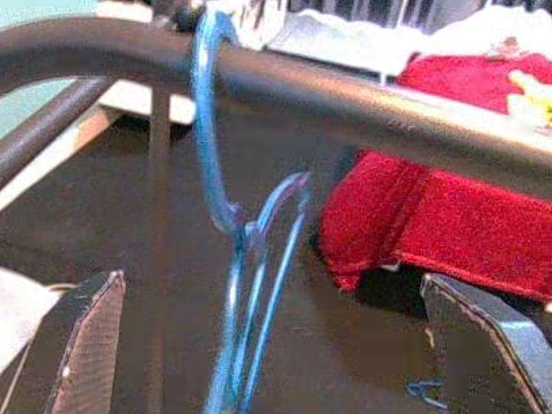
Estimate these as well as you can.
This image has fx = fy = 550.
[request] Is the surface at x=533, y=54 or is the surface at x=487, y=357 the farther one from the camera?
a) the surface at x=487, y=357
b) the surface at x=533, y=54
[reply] b
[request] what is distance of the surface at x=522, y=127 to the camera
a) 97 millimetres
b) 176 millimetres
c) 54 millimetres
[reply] b
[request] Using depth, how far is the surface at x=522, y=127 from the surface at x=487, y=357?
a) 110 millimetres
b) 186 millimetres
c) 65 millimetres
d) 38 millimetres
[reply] a
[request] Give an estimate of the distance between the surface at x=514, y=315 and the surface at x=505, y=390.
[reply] 14 millimetres
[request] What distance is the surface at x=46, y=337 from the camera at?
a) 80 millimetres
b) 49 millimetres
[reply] a
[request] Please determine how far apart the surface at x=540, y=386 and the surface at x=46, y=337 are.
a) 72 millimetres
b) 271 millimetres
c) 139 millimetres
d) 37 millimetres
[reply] a
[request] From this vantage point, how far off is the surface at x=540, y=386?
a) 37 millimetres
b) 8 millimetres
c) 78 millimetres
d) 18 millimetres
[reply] c
